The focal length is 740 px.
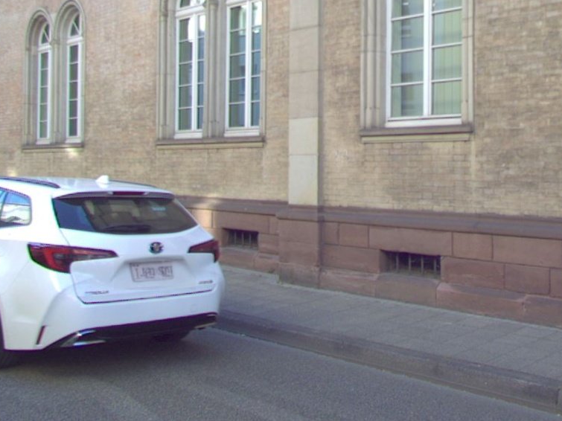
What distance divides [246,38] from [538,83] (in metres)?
5.18

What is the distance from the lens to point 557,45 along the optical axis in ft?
21.1

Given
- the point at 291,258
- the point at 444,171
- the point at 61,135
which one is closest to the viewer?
the point at 444,171

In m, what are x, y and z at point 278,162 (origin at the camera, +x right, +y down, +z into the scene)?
(-0.02, -0.63, 9.94)

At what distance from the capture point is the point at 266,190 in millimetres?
10174

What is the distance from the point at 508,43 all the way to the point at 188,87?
651cm

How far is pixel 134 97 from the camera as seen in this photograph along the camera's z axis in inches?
502

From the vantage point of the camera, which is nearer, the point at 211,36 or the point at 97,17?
the point at 211,36

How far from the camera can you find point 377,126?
8.24m

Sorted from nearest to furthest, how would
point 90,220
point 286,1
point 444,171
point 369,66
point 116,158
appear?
point 90,220, point 444,171, point 369,66, point 286,1, point 116,158

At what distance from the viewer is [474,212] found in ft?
23.7

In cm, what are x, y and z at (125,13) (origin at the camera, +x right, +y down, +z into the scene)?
(-267, -333, 1296)

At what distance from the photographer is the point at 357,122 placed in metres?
8.37

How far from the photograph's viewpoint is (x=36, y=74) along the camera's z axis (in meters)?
16.3

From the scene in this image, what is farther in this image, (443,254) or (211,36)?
(211,36)

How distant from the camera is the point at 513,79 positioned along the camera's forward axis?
22.3 ft

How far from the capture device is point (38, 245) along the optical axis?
5.39 meters

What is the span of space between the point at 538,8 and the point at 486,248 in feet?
7.39

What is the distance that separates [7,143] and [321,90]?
1041 cm

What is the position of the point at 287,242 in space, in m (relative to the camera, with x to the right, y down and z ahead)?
(0.10, 0.38, 9.17)

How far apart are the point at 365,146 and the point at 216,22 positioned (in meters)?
3.93

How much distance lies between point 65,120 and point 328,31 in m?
8.21

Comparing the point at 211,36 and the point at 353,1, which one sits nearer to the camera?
the point at 353,1
